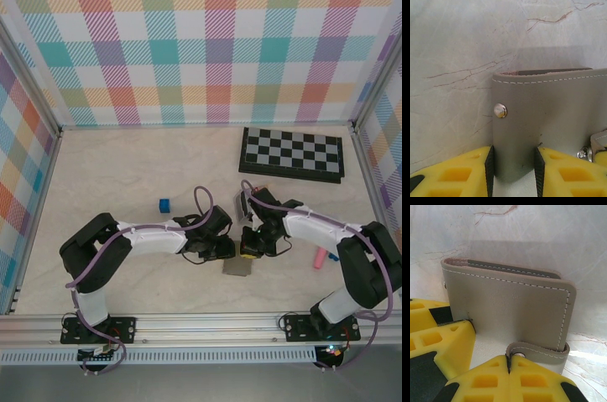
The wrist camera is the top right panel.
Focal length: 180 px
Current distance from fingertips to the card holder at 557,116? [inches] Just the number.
1.2
